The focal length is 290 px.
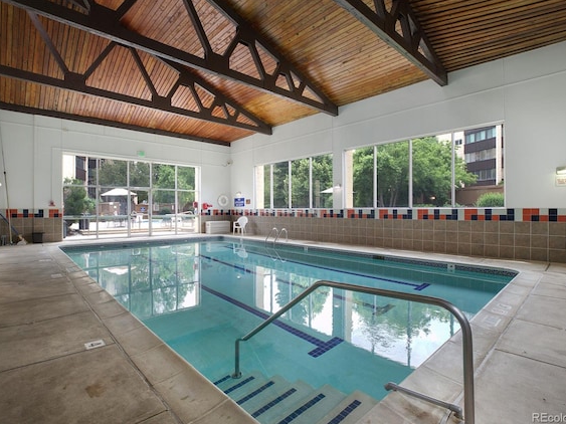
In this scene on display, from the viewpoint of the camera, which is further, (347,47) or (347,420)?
(347,47)

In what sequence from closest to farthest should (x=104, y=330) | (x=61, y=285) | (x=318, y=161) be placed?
1. (x=104, y=330)
2. (x=61, y=285)
3. (x=318, y=161)

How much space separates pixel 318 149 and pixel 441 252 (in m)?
4.33

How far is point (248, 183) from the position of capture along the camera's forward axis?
11.0 metres

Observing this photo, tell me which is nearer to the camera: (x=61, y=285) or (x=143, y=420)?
(x=143, y=420)

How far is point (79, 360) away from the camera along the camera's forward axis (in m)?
1.75

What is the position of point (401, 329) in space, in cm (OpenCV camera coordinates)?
(120, 119, 297)

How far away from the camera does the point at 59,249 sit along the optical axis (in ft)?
21.5

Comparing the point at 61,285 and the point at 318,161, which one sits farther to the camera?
the point at 318,161

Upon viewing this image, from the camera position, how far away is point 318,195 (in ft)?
28.9

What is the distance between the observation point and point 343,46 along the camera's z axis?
5899mm

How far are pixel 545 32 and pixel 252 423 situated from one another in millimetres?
6841

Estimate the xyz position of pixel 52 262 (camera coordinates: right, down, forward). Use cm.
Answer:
(-402, 89, 491)

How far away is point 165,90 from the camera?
26.3 feet

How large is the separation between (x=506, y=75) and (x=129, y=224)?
1068cm

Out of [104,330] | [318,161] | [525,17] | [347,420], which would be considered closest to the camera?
[347,420]

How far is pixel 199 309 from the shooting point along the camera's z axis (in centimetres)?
353

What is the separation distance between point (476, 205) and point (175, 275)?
19.8 ft

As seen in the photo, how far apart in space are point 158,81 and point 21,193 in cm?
476

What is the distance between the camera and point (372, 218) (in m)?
7.38

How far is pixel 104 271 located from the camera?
527 cm

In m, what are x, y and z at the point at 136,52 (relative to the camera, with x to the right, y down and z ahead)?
(-3.37, -3.65, 6.51)

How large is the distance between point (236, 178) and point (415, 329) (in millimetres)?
9568
